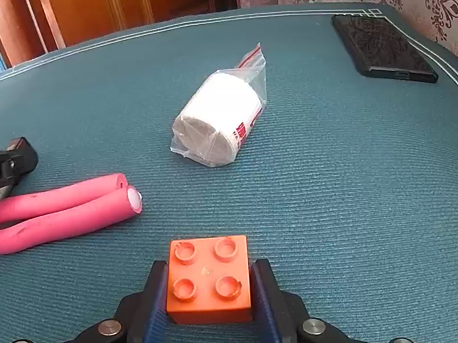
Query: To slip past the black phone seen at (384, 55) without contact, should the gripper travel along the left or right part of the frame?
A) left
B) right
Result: A
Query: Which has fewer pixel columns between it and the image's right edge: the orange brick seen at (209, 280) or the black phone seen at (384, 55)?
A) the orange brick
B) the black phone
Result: B
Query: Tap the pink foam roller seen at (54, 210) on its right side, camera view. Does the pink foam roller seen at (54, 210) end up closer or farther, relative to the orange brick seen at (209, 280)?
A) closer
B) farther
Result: B
